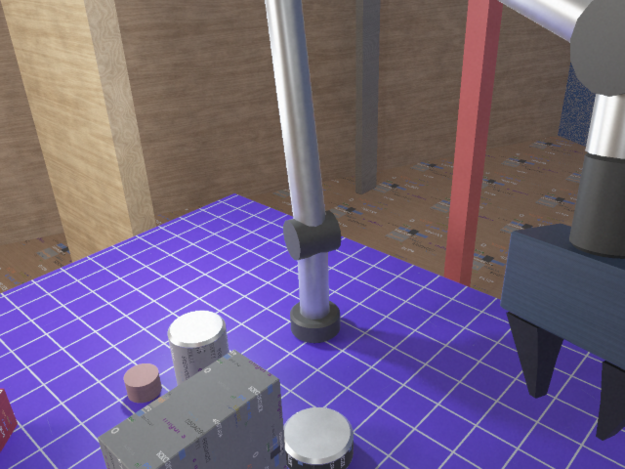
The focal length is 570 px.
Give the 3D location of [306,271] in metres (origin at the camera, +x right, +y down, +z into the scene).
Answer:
(-0.009, 0.052, 0.822)

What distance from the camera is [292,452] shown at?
0.648 meters

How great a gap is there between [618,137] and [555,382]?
0.519m

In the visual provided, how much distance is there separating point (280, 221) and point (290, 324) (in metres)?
0.377

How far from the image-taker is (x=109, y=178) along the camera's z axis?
1.554m

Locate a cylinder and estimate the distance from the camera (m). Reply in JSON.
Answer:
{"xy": [143, 383], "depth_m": 0.761}

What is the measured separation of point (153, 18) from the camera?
242.6cm

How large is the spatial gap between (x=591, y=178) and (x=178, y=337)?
1.695 feet

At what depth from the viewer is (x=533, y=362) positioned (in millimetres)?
439

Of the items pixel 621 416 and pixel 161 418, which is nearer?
pixel 621 416

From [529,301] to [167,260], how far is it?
2.654ft

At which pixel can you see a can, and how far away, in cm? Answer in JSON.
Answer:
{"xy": [318, 440], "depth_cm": 66.0}

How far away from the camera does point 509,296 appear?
16.94 inches

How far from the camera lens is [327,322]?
2.801 feet

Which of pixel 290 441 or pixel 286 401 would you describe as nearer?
pixel 290 441

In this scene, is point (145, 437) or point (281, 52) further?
point (281, 52)

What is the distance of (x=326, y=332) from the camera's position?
0.857m

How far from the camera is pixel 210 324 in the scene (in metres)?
0.735

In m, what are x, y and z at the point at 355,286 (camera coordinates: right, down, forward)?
(0.075, 0.091, 0.996)
